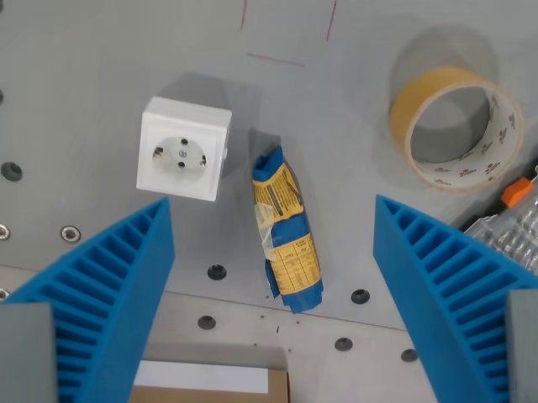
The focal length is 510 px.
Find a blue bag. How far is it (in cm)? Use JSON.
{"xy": [286, 232], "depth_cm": 42.9}
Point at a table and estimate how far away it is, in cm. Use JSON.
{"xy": [101, 67], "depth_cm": 39.1}
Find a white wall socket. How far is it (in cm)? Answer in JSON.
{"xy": [182, 159], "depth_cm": 39.3}
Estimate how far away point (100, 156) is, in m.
0.424
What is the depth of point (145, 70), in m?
0.393
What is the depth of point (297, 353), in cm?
52.2
